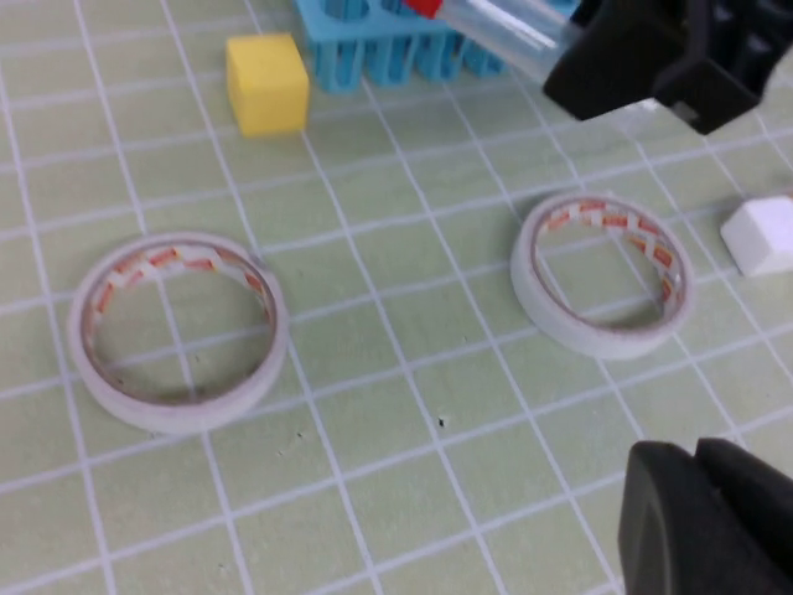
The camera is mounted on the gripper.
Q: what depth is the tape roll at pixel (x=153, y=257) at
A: 15 inches
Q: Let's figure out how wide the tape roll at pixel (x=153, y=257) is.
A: 4 inches
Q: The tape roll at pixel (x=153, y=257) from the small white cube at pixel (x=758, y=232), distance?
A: 13 inches
